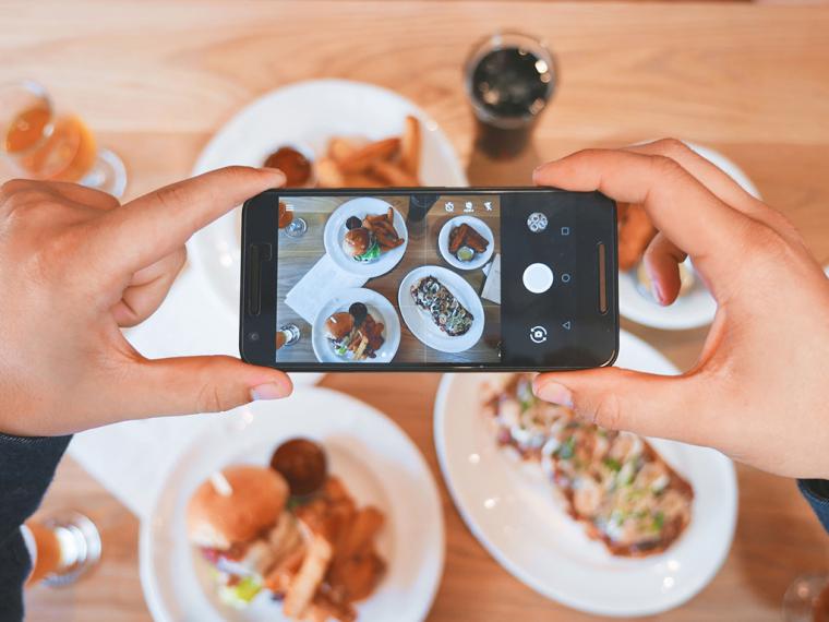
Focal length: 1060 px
### Please tell me the depth of the food on plate at 596,470 as seen from the camera.
About 95.9 centimetres.

### Would you mind estimating how wide the food on plate at 596,470 is?
I'd estimate 8.7 centimetres.

### So how far away from us is the white napkin at 163,438 in this picture?
It's 95.8 centimetres away.

### Calculate the distance from the burger at 242,529 to the food on plate at 596,470.
Approximately 31.8 centimetres.

### Need to know how long the food on plate at 596,470 is before moving on.
around 21.7 centimetres

### Ignore everything else; how wide is the white plate at 563,541?
It's about 26.1 centimetres across.

### Can you tell whether the burger at 242,529 is broader than 6 centimetres?
yes

